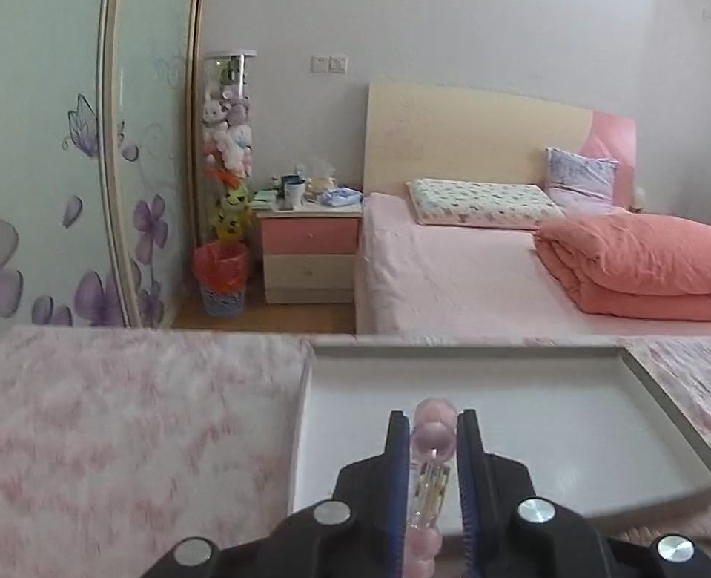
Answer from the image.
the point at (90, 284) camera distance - 129.2 cm
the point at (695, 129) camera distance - 209.6 cm
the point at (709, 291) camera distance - 108.0 cm
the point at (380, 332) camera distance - 116.5 cm
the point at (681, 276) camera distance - 107.3 cm
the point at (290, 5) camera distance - 187.9 cm
